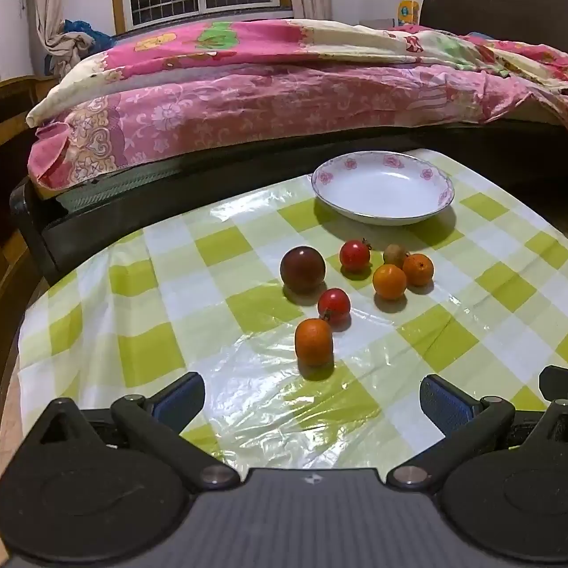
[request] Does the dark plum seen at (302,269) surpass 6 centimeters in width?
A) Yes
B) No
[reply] B
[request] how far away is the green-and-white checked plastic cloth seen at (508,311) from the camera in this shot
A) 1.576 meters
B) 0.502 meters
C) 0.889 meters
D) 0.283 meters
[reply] D
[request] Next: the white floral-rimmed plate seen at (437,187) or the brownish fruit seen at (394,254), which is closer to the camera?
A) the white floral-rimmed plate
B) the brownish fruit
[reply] B
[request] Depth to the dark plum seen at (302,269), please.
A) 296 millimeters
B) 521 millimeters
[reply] A
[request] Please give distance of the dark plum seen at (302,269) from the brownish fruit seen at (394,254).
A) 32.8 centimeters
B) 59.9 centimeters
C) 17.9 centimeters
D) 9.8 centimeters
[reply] D
